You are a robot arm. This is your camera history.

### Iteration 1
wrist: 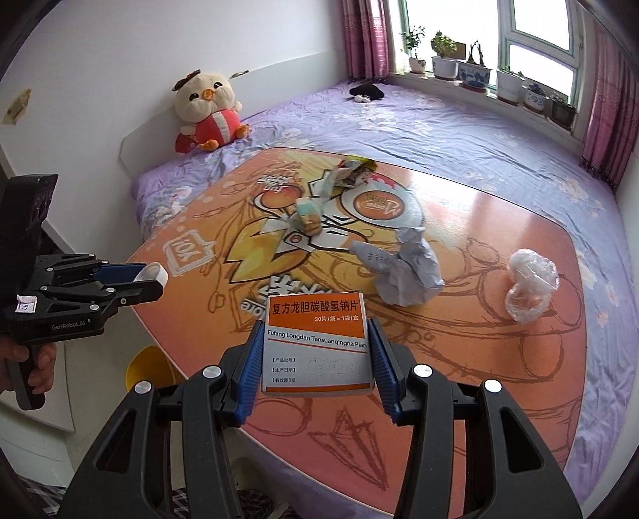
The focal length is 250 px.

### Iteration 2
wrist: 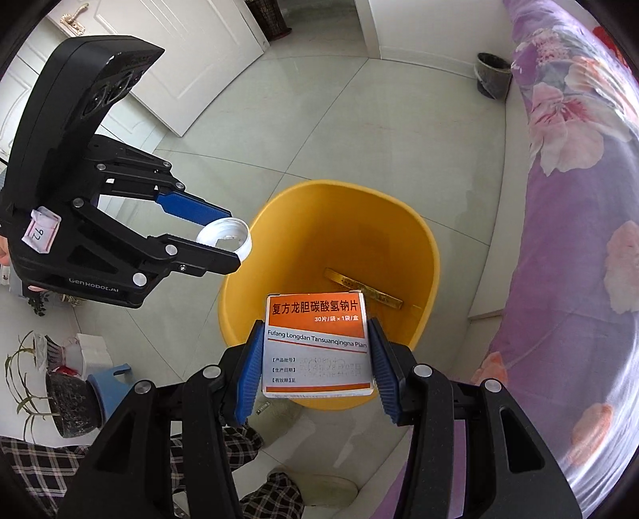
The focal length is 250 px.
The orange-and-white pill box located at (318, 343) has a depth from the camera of 11 centimetres.
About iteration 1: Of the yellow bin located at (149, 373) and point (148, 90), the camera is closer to the yellow bin located at (149, 373).
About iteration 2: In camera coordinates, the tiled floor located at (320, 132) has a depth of 77 centimetres.
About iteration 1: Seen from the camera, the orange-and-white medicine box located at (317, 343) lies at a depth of 10 centimetres.
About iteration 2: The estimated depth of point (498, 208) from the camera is 53 centimetres.
